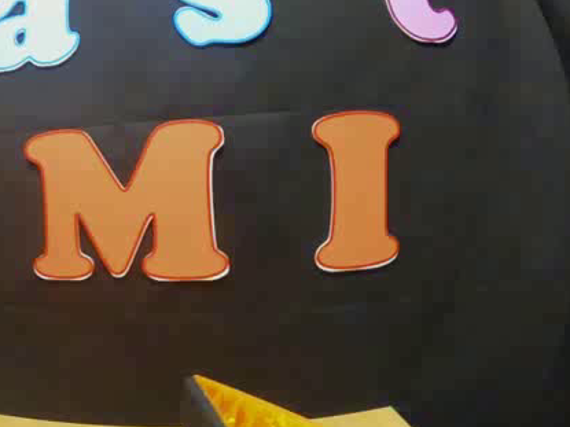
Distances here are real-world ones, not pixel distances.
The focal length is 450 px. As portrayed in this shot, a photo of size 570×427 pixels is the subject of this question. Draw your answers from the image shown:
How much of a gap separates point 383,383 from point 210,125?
2.233ft

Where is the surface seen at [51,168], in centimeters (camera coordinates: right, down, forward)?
(-43.6, -9.8, 74.4)

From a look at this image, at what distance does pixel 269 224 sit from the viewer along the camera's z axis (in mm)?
813

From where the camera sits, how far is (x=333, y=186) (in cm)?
83.5

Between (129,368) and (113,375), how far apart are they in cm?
3.8

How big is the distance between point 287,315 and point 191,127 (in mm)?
431

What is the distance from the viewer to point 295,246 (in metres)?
0.821

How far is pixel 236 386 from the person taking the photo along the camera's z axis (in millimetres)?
808

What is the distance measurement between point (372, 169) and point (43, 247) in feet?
2.155

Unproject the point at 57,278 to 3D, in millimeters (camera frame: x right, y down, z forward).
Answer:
(-421, 146, 747)

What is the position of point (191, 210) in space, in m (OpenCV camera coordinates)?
(-0.169, -0.006, 0.789)

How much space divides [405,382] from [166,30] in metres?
0.946

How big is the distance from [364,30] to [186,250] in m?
0.632

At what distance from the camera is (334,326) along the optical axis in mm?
835

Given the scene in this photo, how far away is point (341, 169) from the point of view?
0.838m

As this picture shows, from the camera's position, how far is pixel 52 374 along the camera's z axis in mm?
745

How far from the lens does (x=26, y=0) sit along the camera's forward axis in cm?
74.5

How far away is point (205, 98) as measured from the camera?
0.804 metres
